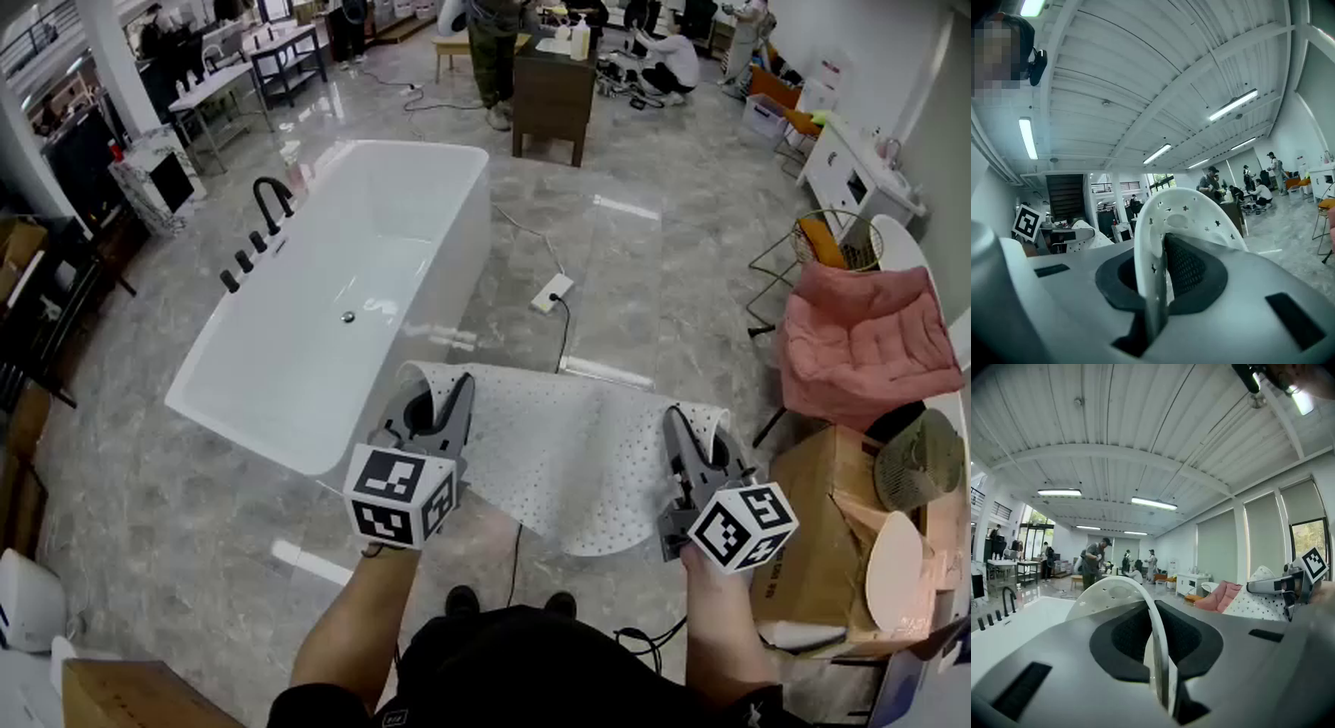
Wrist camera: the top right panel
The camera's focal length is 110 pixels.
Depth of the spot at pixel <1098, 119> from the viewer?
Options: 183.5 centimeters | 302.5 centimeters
183.5 centimeters
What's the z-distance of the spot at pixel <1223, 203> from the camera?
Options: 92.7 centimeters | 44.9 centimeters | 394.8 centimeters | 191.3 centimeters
191.3 centimeters
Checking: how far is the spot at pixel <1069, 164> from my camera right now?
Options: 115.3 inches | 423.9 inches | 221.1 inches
115.3 inches
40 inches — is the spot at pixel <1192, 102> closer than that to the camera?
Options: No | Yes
No
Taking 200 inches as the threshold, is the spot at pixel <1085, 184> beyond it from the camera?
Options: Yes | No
No
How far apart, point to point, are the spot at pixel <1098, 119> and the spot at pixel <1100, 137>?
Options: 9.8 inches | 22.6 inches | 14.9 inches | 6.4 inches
22.6 inches
